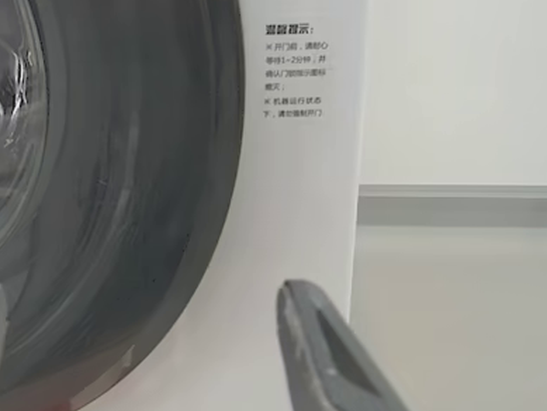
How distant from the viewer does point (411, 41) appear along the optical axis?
39.07 inches

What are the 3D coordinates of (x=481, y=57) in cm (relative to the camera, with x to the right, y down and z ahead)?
(27.3, -19.6, 100.1)

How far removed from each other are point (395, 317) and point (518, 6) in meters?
0.430

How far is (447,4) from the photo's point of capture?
3.178ft

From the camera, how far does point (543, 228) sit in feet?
3.920

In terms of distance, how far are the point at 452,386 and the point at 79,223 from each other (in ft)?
1.961

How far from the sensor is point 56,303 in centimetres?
39.2

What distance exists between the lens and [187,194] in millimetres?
365

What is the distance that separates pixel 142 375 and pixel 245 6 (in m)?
0.246

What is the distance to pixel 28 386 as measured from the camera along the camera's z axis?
408 mm

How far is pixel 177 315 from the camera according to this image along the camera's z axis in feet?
1.278

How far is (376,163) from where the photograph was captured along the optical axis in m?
1.095

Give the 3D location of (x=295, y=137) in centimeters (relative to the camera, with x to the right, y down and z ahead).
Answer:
(1.1, -3.6, 38.3)

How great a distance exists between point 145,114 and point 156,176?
0.108 feet

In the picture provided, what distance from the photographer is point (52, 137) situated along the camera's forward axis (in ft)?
1.206

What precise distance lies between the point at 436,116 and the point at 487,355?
349 mm

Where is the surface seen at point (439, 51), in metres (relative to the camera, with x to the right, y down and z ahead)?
(0.217, -0.205, 0.997)
